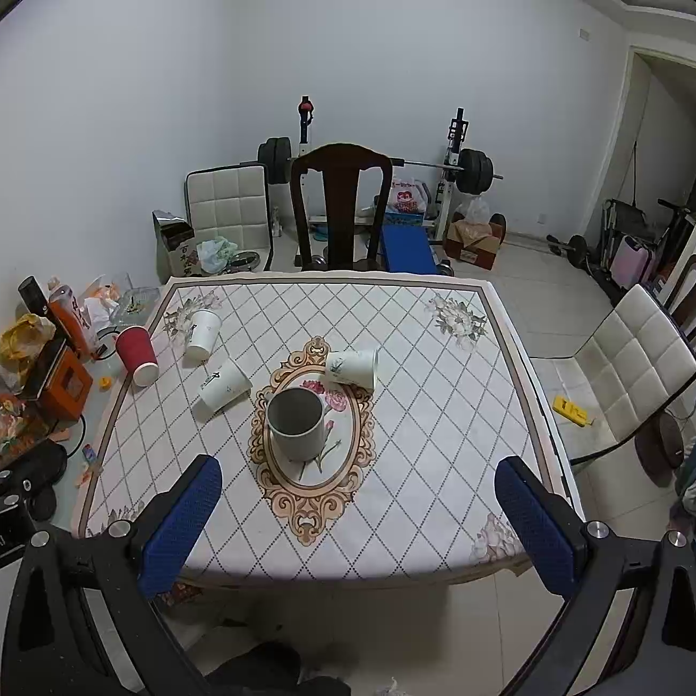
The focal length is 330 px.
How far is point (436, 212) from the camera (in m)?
2.203
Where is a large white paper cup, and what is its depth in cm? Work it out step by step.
Location: (227, 383)
Opposite edges: (211, 374), (233, 399)
Size in pixels = √((233 − 211)² + (399 − 374)²) = 33 px
Actual size ≈ 5.6 cm
Depth = focal length × actual size / size in pixels = 330 × 5.6 / 33 = 56.0 cm
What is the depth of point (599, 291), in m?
2.232
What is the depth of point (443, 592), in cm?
90.0
